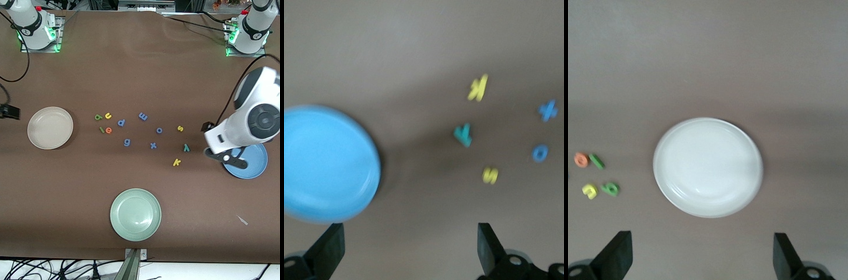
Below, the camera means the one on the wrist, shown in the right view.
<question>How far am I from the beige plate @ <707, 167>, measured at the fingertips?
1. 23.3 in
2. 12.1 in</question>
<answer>2</answer>
